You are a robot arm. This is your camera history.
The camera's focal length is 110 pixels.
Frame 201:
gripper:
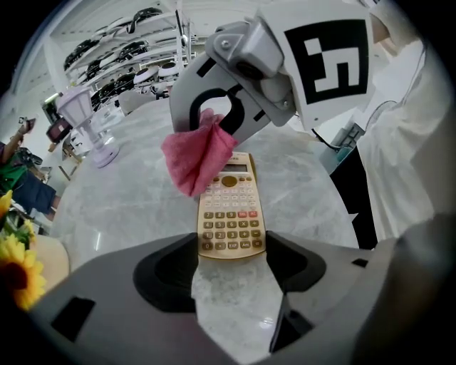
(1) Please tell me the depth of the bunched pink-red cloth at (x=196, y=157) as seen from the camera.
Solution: 117 mm
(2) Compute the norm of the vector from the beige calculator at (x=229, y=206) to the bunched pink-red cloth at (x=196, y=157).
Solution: 69 mm
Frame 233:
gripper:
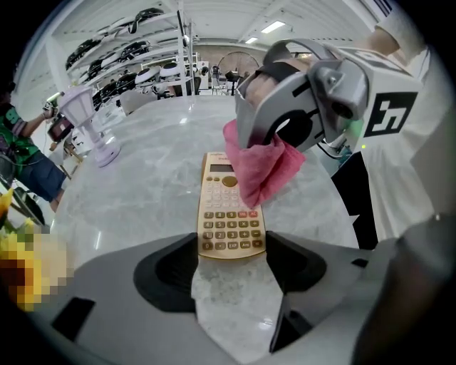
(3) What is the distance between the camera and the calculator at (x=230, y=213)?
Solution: 119 mm
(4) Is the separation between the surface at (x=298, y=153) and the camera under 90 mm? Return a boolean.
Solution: false
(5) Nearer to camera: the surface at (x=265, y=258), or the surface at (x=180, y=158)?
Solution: the surface at (x=265, y=258)
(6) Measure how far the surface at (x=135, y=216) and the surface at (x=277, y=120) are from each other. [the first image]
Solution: 230 mm
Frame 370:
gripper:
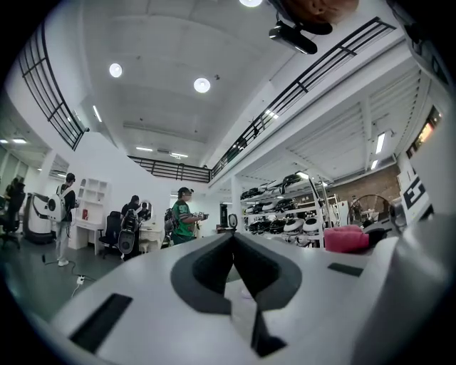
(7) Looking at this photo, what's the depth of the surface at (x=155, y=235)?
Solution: 2312 mm
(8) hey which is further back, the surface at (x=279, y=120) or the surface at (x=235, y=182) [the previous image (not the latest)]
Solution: the surface at (x=235, y=182)
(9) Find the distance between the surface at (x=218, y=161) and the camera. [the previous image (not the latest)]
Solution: 170 mm
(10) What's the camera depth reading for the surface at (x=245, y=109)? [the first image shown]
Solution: 108 mm
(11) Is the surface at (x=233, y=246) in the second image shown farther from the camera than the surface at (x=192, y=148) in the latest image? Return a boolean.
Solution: false
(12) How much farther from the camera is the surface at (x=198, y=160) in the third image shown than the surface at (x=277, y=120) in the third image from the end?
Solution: 8136 mm
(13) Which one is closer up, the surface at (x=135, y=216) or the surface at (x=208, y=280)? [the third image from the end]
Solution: the surface at (x=208, y=280)
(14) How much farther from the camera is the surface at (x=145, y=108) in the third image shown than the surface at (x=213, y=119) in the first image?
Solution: 3740 mm
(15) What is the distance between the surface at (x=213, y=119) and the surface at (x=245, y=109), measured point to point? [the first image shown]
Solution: 46 mm
